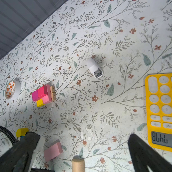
Prompt: Tell me how far into the scene the loose pink bar at pixel (52, 151) sits, measured from the camera. Answer in centimeters. Number only.
Response: 28.7

Prompt: Say whether the white stapler at pixel (94, 67) is located less than 50 cm from the camera that shot this.
Response: yes

Prompt: What's the depth of the yellow cylinder at pixel (21, 132) in this frame? Answer in centimeters. Number only.
Response: 34.4

Prompt: Estimate depth: point (141, 78). Answer in centimeters. Number only.
Response: 24.1

Prompt: what is distance of point (158, 66) to the camera
Answer in centimeters. Number only.
Response: 23.1

Prompt: From where this photo was taken, how far away is point (25, 162)? Answer in centimeters. Number only.
Response: 8.0

Prompt: What's the depth to point (92, 76)? Answer in centimeters. Number only.
Response: 30.0

Prompt: Can you estimate how far point (141, 78) is from the loose pink bar at pixel (52, 151)? Answer in centimeters. Number only.
Response: 31.2

